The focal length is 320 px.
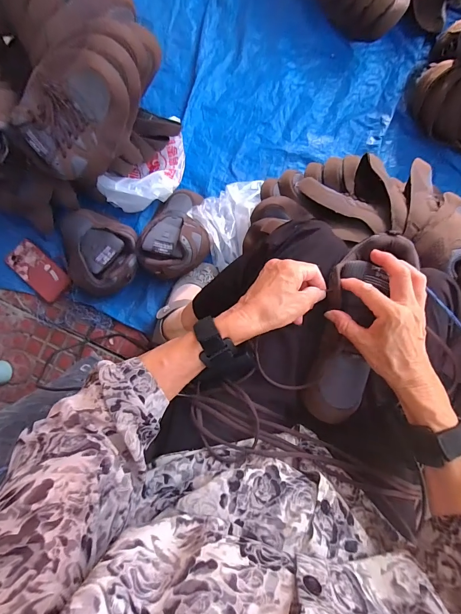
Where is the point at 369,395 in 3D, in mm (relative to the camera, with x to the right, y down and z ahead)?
(170, 108, 384)

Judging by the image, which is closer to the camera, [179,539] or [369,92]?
[179,539]

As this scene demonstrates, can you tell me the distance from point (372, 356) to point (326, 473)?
0.156m

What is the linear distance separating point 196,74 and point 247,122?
0.196 metres

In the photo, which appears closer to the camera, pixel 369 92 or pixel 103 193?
pixel 103 193

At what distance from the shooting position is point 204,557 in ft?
0.715

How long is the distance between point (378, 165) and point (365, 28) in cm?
51.8

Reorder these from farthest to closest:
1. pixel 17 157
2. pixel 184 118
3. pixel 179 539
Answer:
pixel 184 118
pixel 17 157
pixel 179 539

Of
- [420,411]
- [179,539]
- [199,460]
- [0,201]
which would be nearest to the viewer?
[179,539]

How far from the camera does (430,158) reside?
2.782 feet

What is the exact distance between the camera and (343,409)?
383mm

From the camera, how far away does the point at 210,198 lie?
75.7cm

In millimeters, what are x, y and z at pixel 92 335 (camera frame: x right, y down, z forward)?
(-327, 67, 746)

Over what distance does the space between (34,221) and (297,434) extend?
0.731 meters

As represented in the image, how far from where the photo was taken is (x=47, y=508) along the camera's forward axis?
0.203m

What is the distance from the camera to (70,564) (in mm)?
197

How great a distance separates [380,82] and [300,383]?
0.930 m

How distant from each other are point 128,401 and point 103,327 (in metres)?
0.503

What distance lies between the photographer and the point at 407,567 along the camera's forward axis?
10.70 inches

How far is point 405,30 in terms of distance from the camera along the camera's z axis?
0.898 meters

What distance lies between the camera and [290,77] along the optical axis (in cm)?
86.6

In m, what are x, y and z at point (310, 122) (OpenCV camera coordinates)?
(0.218, -0.501, 0.854)

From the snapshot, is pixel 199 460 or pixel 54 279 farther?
pixel 54 279
